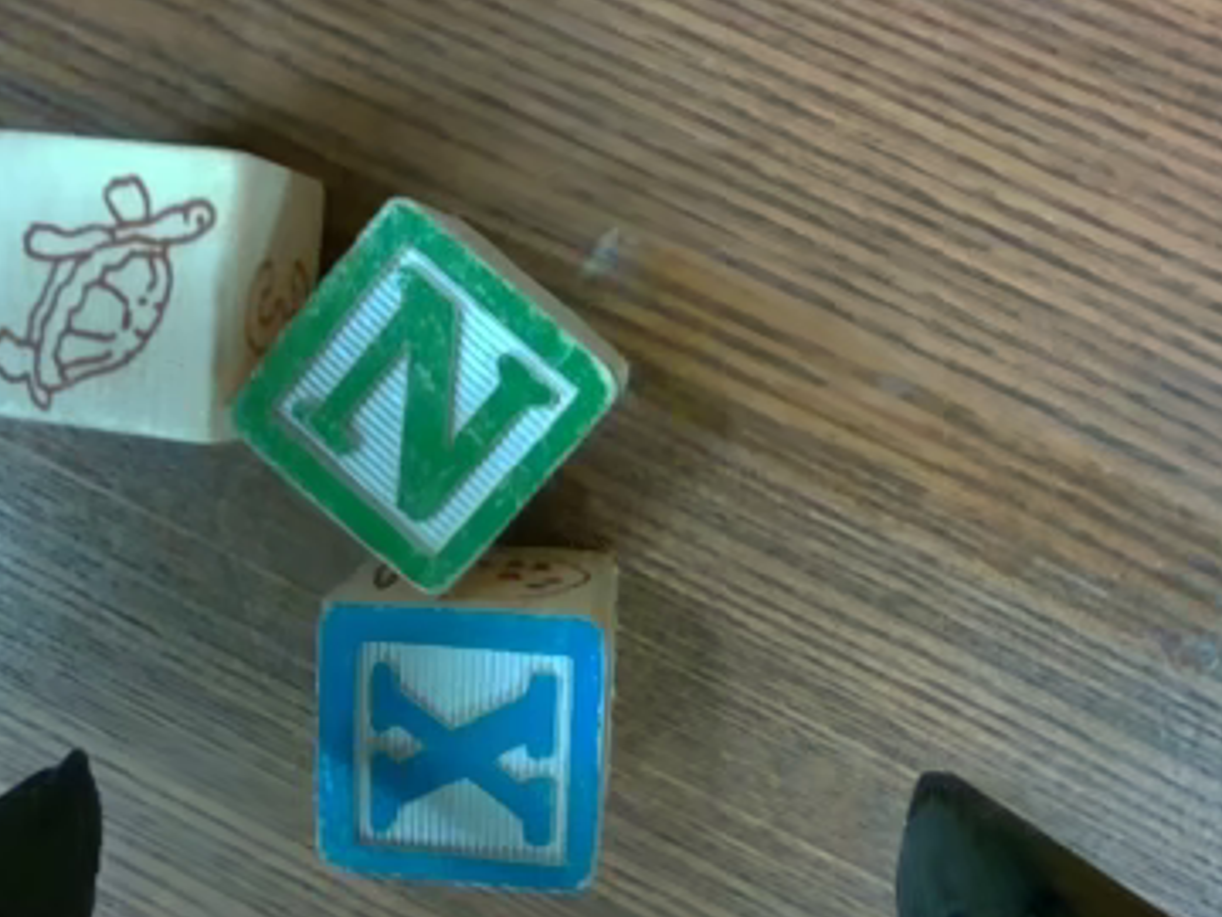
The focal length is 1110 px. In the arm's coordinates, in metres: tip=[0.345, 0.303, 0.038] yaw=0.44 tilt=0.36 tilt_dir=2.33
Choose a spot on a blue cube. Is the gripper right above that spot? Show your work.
Blue cube: at (466, 677)
Spot straight below the gripper: (518, 747)
Gap right in the image: about -0.006 m
Gap up in the image: about 0.007 m
Image right, in the arm's axes = (cos(yaw), sin(yaw)) = (cos(0.44), sin(0.44)) = (0.905, 0.426)
Image up, in the arm's axes = (-sin(yaw), cos(yaw)) = (-0.426, 0.905)
Move = gap right * image right + gap up * image up = -0.006 * (0.905, 0.426) + 0.007 * (-0.426, 0.905) = (-0.008, 0.004) m
New position = tip + move = (0.345, 0.303) + (-0.008, 0.004) = (0.337, 0.307) m
Length of the move = sqrt((-0.008)^2 + 0.004^2) = 0.009 m
Lined up (within 0.02 m)? 0.009 < 0.02, so yes
